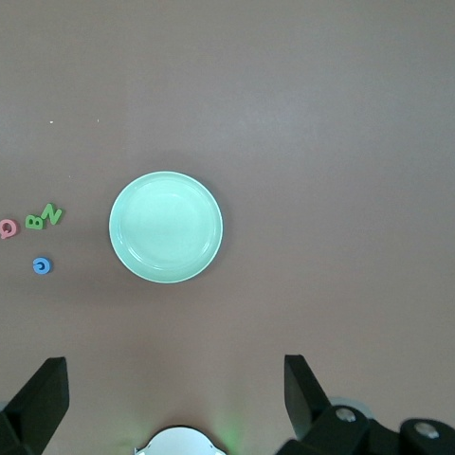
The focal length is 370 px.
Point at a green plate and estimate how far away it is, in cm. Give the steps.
Position in the image: (166, 227)
Endpoints: (109, 227), (223, 227)
Span in pixels = 223 - 109 = 114 px
Real span: about 19.9 cm
Distance = focal length * real span / span in pixels = 370 * 19.9 / 114 = 64.6 cm
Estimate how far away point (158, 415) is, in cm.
73.0
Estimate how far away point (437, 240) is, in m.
0.671
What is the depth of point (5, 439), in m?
0.095
